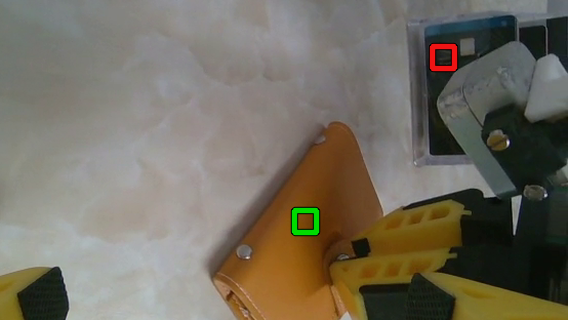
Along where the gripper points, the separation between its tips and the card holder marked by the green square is 85 millimetres.
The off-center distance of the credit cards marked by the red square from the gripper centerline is 144 millimetres right.
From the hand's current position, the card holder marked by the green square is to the right.
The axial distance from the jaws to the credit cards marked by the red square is 209 millimetres.
